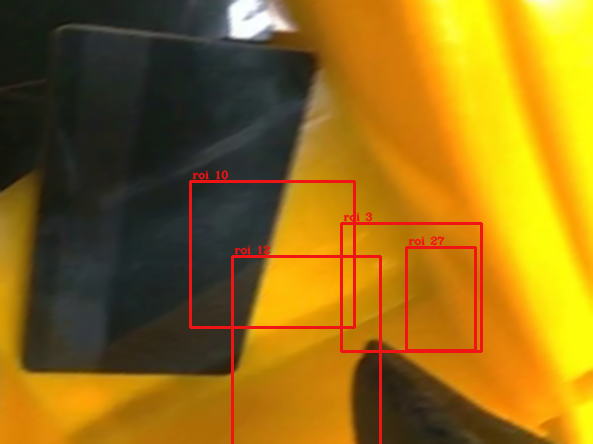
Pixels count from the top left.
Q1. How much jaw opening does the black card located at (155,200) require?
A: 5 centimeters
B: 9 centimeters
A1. A

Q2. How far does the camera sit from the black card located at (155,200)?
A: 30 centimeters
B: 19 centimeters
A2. B

